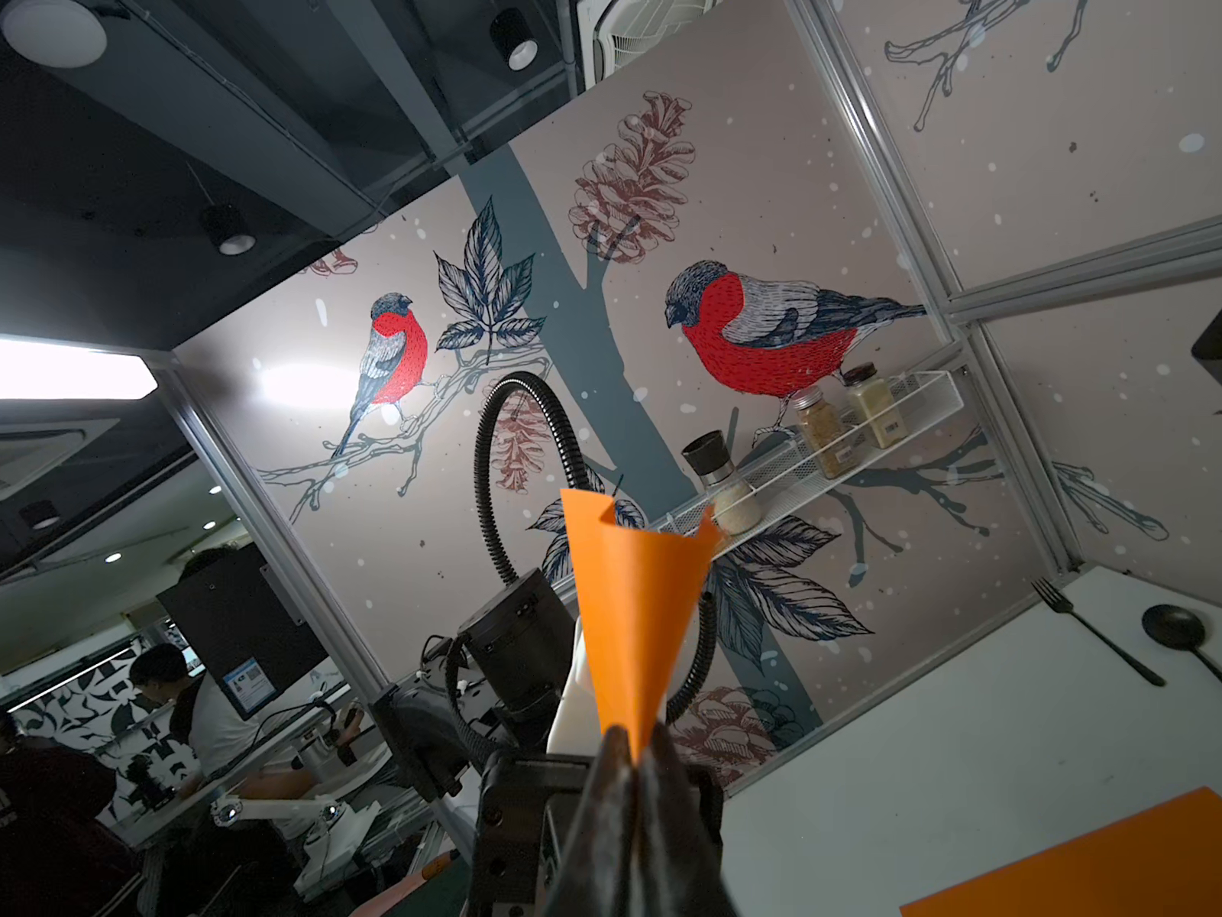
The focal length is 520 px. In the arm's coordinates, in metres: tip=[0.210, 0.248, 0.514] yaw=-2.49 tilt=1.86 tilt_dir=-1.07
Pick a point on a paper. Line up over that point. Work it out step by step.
Paper: at (635, 620)
Where the gripper would land: (631, 746)
Error right in the image ≈ 0.012 m
Error up in the image ≈ -0.008 m (measured in the arm's xy plane; from this camera angle, the point appears above the landing spot)
Image right, in the arm's axes = (cos(yaw), sin(yaw)) = (cos(-2.49), sin(-2.49)) = (-0.795, -0.606)
Image up, in the arm's axes = (-sin(yaw), cos(yaw)) = (0.606, -0.795)
Move = error right × image right + error up × image up = 0.012 × (-0.795, -0.606) + (-0.008) × (0.606, -0.795) = (-0.014, -0.001) m
Target = tip + move = (0.210, 0.248) + (-0.014, -0.001) = (0.196, 0.247) m
Length of the move = √((-0.014)² + (-0.001)²) = 0.014 m
Lined up already (within 0.02 m)? 0.014 < 0.02, so yes
